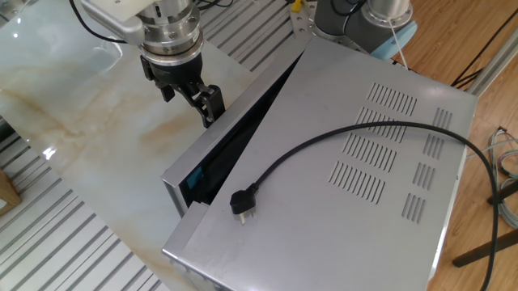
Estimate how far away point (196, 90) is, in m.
0.552
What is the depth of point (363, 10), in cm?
84.8
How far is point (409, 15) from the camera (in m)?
0.828
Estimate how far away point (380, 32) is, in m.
0.847
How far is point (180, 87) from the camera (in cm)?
55.8
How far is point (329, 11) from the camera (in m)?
0.937
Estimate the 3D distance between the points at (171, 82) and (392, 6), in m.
0.520
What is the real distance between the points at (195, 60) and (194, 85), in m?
0.042
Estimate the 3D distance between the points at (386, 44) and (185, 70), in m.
0.536
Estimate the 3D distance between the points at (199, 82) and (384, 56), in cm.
51.8
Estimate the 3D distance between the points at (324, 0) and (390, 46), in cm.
20.6
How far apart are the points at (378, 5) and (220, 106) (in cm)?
45.3
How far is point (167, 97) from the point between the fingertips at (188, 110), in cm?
4.4
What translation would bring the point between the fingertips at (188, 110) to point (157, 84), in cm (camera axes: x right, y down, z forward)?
-4.7, -4.0, -3.0
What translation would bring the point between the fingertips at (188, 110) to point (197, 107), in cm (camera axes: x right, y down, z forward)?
2.6, 0.2, -6.4
